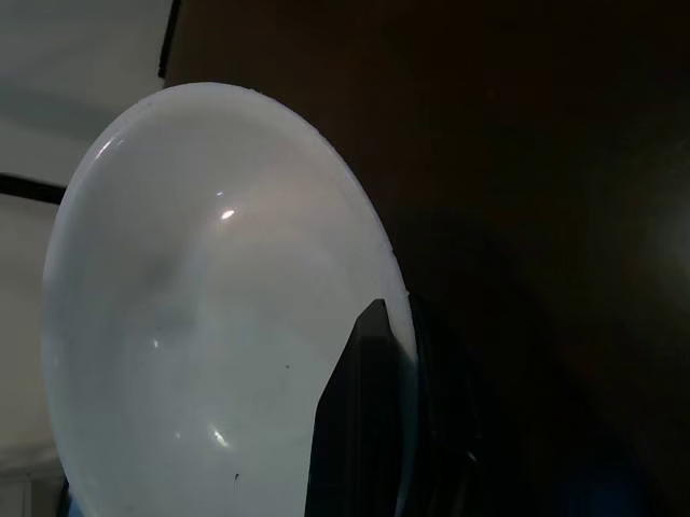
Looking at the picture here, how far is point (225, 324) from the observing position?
0.155 m

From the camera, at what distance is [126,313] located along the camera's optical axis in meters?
0.163

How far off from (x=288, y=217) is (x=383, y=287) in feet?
0.197

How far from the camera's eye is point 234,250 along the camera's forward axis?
0.499 ft

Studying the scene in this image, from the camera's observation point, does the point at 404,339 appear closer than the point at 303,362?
Yes

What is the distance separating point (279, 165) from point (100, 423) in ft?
0.363

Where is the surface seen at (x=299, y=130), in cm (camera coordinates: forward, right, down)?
(9.8, -1.0, -2.7)

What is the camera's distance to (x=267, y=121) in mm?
108

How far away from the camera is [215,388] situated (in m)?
0.154

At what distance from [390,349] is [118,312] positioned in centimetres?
12.3

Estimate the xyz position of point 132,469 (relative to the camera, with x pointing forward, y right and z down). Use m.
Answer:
(0.146, -0.072, 0.073)

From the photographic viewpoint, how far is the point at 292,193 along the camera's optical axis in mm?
133

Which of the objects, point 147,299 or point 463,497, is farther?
point 147,299

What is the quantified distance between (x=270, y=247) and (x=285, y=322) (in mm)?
25

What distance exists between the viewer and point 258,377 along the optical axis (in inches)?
5.77

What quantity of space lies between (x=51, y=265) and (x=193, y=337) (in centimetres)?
5.5

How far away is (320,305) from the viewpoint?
132 mm

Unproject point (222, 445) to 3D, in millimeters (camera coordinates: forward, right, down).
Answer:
(148, -42, 66)

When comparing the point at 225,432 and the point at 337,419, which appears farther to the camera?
the point at 225,432

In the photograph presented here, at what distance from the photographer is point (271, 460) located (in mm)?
142

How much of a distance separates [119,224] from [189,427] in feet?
0.248
